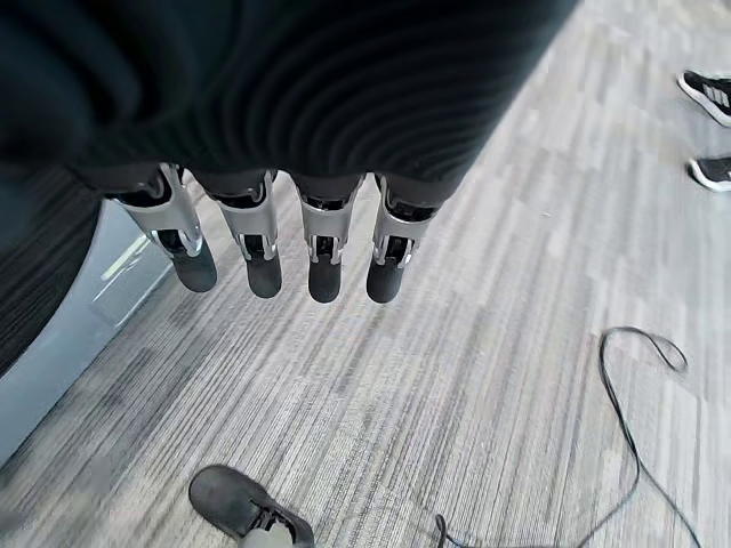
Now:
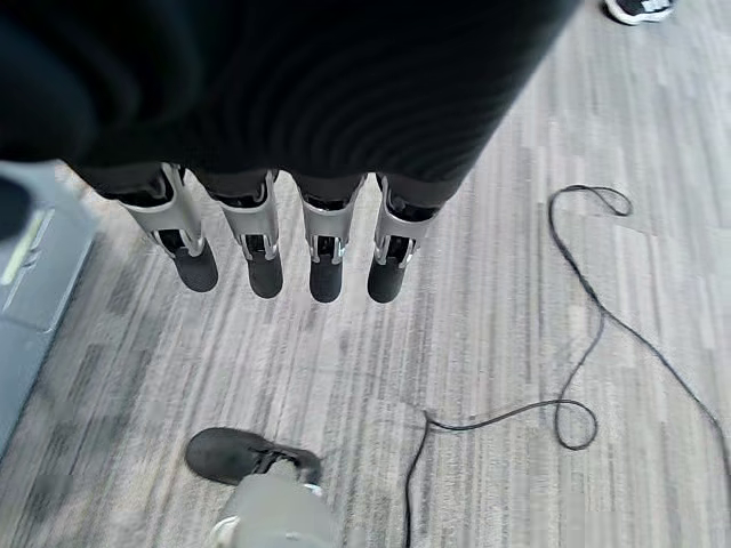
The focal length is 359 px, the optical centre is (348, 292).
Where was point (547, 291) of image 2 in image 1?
[585, 428]
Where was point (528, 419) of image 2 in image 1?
out of view
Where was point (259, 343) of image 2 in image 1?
[290, 393]
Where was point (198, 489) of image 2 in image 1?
[190, 524]
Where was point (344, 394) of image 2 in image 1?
[355, 472]
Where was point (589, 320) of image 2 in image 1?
[623, 471]
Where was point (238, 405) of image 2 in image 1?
[252, 450]
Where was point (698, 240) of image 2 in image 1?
out of view
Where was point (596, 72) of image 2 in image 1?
[671, 226]
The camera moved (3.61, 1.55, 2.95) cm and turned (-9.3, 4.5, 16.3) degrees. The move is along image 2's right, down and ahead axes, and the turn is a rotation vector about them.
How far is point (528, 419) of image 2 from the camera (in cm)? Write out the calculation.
Same point in image 1: out of view, so can't triangulate
Depth by eye ≈ 61.3 cm
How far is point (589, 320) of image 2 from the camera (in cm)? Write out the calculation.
Same point in image 1: (623, 471)
Lens distortion: small
Without the rotation = (623, 471) rotated by (9.3, -4.5, -16.3) degrees = (597, 326)
Shift in x = 597 − 589 = 8 px, too small to triangulate
Depth by eye ≈ 69.1 cm
